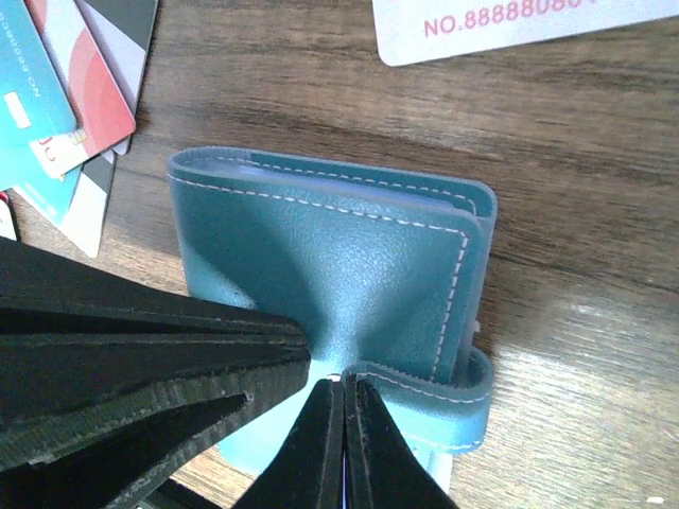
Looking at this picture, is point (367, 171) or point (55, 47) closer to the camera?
point (367, 171)

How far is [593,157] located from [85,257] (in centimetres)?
17.2

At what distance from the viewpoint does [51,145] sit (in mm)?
135

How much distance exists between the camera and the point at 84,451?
95 millimetres

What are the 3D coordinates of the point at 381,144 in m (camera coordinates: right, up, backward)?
(0.009, 0.024, -0.089)

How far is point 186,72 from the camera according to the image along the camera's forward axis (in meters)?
0.103

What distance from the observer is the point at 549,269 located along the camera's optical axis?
0.085 metres

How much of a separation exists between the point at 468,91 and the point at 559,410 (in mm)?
77

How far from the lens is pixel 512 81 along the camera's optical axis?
0.073 m

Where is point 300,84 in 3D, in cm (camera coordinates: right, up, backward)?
(-0.8, 3.7, -9.1)

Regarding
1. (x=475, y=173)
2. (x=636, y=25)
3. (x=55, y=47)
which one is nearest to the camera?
(x=636, y=25)

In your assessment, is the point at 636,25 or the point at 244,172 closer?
the point at 636,25

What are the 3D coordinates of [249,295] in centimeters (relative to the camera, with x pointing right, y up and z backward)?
(-2.2, -1.0, -10.2)

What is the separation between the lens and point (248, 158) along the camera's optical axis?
10.3 cm

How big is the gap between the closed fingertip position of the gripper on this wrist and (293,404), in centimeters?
2.5

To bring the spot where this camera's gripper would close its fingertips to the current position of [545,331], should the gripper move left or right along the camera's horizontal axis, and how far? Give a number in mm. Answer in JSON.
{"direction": "right", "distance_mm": 45}

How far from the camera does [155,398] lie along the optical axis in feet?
0.234

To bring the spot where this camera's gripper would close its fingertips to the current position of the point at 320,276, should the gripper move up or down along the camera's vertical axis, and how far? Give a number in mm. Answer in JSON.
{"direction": "up", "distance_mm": 30}

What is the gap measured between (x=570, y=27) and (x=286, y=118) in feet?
0.190

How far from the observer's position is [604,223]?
0.250 ft

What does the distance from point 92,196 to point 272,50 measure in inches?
3.58

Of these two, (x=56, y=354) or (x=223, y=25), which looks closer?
(x=56, y=354)

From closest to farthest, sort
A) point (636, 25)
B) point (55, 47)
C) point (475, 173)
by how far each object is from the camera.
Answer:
point (636, 25) → point (475, 173) → point (55, 47)

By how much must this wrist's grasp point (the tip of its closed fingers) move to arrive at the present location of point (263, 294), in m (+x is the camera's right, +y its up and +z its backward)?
(-0.019, 0.025, -0.005)

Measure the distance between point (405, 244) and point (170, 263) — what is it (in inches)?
3.64

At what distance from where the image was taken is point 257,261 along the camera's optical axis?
0.317 feet

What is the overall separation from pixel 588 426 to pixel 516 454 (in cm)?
2.2
